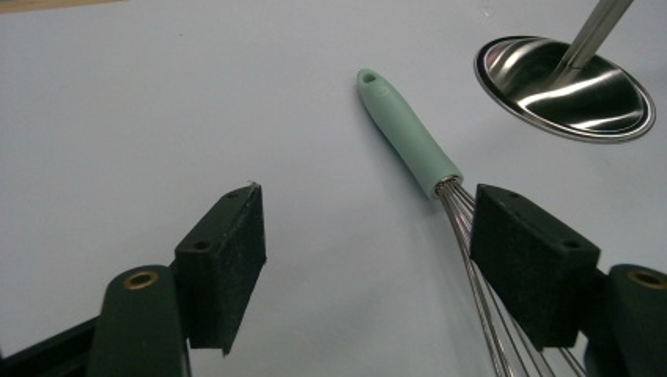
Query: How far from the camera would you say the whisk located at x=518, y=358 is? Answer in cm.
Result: 15.1 centimeters
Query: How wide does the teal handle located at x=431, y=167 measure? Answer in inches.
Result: 0.8 inches
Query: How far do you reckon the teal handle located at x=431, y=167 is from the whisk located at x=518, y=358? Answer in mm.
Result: 99 millimeters
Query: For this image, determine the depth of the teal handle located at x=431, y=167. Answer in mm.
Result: 185 millimeters
